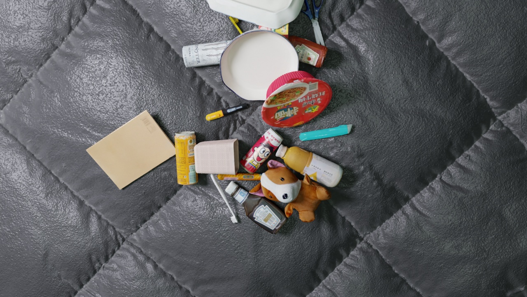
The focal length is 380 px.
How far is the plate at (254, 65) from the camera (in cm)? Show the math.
Edge pixels: (219, 65), (298, 65)
Real span: about 20.5 cm
Span in pixels = 298 - 219 = 79 px
Depth = focal length * real span / span in pixels = 380 * 20.5 / 79 = 98.6 cm
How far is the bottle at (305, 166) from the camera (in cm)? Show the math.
Edge pixels: (277, 149), (340, 179)
Real span: about 19.5 cm
Span in pixels = sqrt((340 - 277)^2 + (179 - 149)^2) = 70 px
Depth = focal length * real span / span in pixels = 380 * 19.5 / 70 = 105.9 cm
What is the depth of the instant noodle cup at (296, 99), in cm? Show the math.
Edge pixels: (265, 99), (331, 99)
Real span: about 17.1 cm
Span in pixels = 331 - 265 = 66 px
Depth = focal length * real span / span in pixels = 380 * 17.1 / 66 = 98.5 cm
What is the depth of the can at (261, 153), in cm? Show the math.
Edge pixels: (277, 133), (244, 169)
Real span: about 13.7 cm
Span in pixels = sqrt((277 - 244)^2 + (169 - 133)^2) = 49 px
Depth = focal length * real span / span in pixels = 380 * 13.7 / 49 = 106.2 cm
